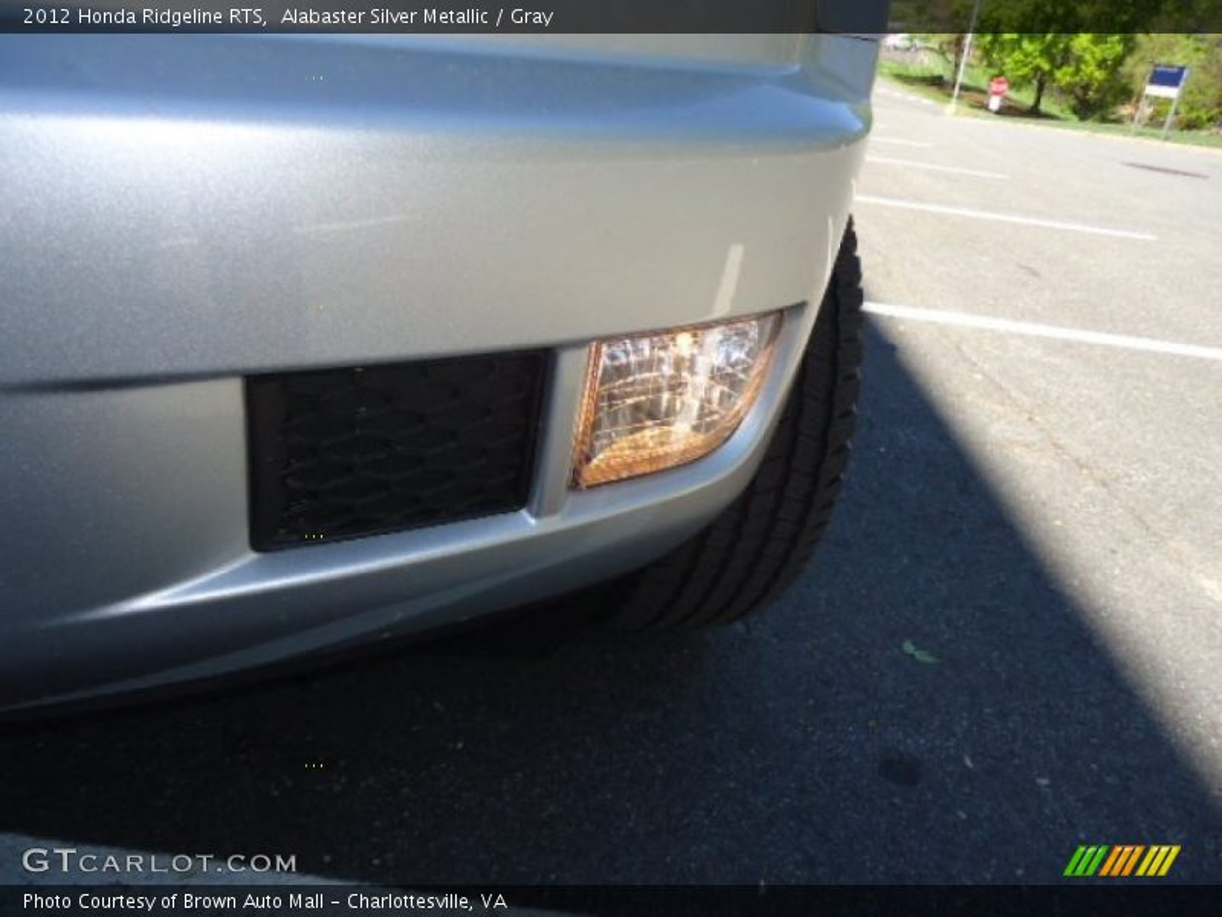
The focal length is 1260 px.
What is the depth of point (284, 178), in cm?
84.7
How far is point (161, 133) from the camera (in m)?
0.819
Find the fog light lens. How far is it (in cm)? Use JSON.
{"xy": [668, 396], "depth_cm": 107.3}
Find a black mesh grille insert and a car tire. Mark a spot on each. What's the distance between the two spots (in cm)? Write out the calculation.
Black mesh grille insert: pixel (390, 445), depth ≈ 98.4 cm
Car tire: pixel (772, 492), depth ≈ 133.8 cm
Gap across the image ≈ 34.6 cm
Depth gap = 133.8 − 98.4 = 35.4 cm
Total distance = √(gap across the image² + depth gap²) = √(34.6² + 35.4²) = 49.5 cm
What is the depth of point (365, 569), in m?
0.999
